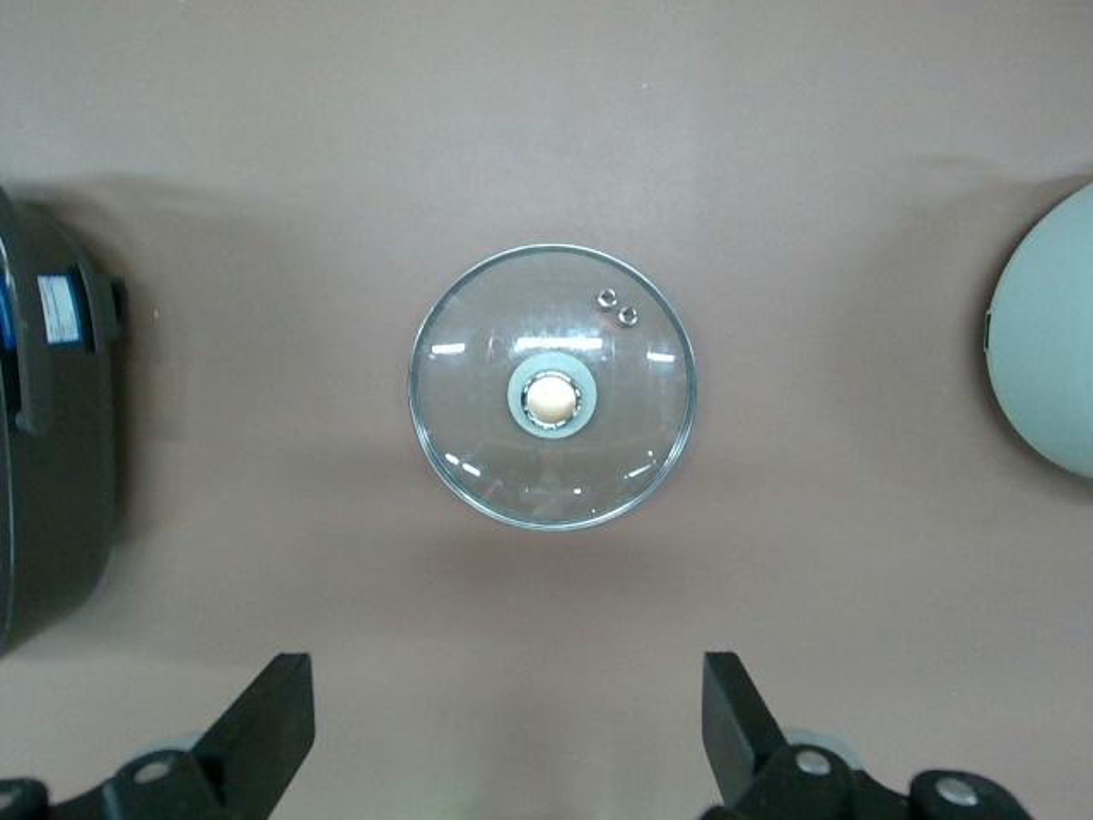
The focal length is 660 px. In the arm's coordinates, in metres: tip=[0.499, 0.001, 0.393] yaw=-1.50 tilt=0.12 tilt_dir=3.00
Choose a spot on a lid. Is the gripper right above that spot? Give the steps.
Lid: pixel (552, 368)
Going straight down, the gripper lands at: (549, 405)
Offset right in the image ≈ 0.002 m
Offset up in the image ≈ 0.027 m
Image right, in the arm's axes = (cos(yaw), sin(yaw)) = (cos(-1.50), sin(-1.50)) = (0.071, -0.997)
Image up, in the arm's axes = (-sin(yaw), cos(yaw)) = (0.997, 0.071)
Move = offset right × image right + offset up × image up = 0.002 × (0.071, -0.997) + 0.027 × (0.997, 0.071) = (0.027, 0.000) m
Target = tip + move = (0.499, 0.001) + (0.027, 0.000) = (0.526, 0.001) m
Distance to move = √(0.027² + 0.000²) = 0.027 m
Lined up (within 0.02 m)? 0.027 ≥ 0.02, so no
